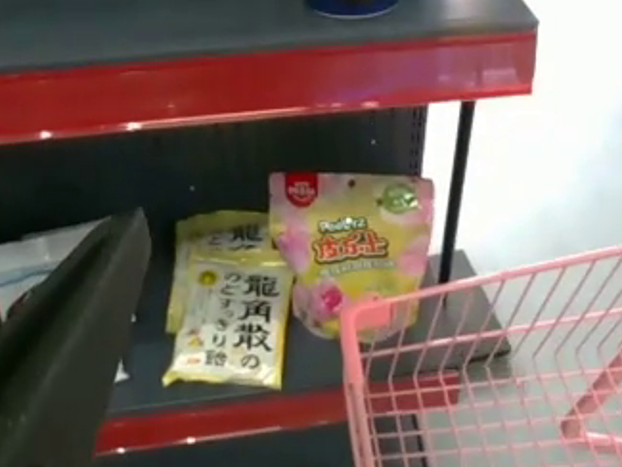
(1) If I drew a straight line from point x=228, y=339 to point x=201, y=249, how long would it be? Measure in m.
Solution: 0.154 m
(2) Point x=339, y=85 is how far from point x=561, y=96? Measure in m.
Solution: 1.753 m
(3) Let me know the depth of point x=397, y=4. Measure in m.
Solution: 0.428 m
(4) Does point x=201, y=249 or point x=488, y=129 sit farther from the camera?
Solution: Point x=488, y=129
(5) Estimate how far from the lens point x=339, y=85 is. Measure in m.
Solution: 0.408 m
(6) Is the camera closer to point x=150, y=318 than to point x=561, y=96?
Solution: Yes
